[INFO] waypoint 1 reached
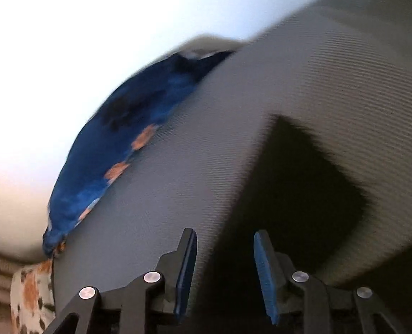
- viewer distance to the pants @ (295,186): 225 mm.
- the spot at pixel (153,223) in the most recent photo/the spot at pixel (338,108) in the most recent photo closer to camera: The spot at pixel (338,108) in the most recent photo.
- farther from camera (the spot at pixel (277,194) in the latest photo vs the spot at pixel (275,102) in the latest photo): The spot at pixel (275,102) in the latest photo.
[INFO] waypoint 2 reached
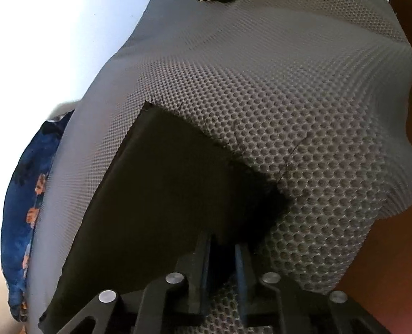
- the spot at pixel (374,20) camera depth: 171 mm.
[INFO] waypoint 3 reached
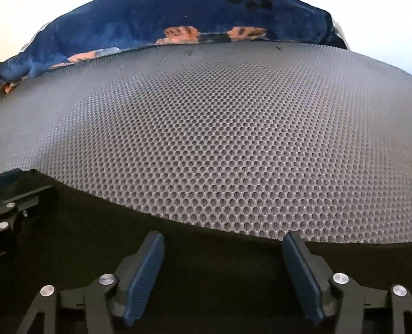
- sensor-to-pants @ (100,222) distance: 138 mm.
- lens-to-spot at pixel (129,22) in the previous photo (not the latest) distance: 510 mm.
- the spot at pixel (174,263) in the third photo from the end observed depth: 86 mm.
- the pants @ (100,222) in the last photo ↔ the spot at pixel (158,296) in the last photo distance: 66 mm.
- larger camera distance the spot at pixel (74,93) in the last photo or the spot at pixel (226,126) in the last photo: The spot at pixel (74,93) in the last photo.
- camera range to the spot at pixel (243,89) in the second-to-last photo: 171 mm.
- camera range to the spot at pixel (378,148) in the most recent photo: 165 mm.
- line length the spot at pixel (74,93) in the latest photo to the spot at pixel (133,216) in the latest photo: 242 mm.
